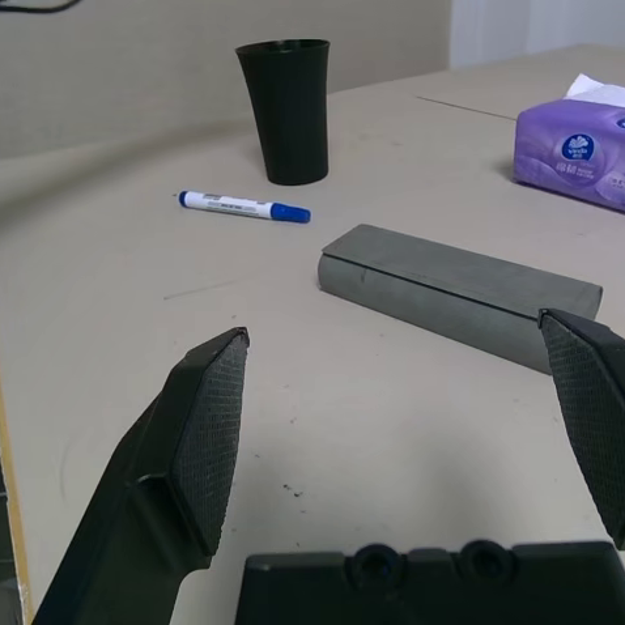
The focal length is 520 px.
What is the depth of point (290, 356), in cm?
28.4
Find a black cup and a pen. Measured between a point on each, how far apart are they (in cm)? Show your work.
Black cup: at (285, 72), depth ~ 44.2 cm
Pen: at (200, 200), depth ~ 45.3 cm
Offset across the image ~ 13.3 cm
Depth offset = 45.3 - 44.2 = 1.1 cm
Total distance = sqrt(offset across the image**2 + depth offset**2) = sqrt(13.3**2 + 1.1**2) = 13.3 cm
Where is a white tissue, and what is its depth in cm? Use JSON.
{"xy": [585, 89], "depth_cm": 45.6}
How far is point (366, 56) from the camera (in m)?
1.27
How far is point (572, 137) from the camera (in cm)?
40.9
